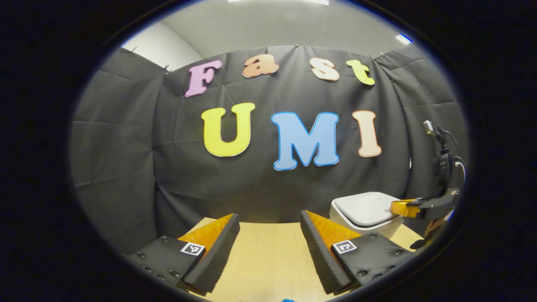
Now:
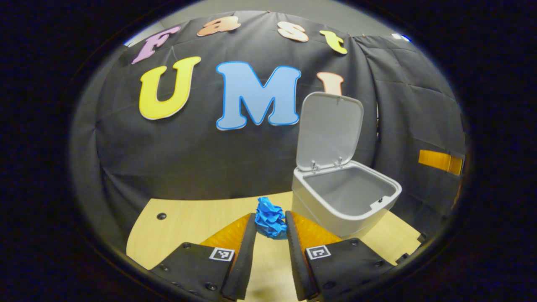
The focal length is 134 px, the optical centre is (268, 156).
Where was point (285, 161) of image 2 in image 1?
[327, 195]
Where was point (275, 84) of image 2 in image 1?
[318, 131]
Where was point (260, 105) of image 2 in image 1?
[307, 150]
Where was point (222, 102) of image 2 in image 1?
[278, 149]
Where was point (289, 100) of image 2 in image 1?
[330, 144]
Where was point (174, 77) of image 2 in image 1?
[234, 121]
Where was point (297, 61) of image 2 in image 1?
[334, 104]
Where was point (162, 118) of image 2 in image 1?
[227, 156]
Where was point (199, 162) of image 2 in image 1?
[257, 193]
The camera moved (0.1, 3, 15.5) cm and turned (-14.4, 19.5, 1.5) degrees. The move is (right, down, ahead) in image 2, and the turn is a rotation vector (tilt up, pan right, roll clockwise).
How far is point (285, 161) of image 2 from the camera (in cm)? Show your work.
Match in image 1: (327, 195)
Lens distortion: too large to triangulate
Depth by eye: about 66.3 cm
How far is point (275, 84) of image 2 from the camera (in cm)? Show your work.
Match in image 1: (318, 131)
Lens distortion: too large to triangulate
Depth by eye: about 50.4 cm
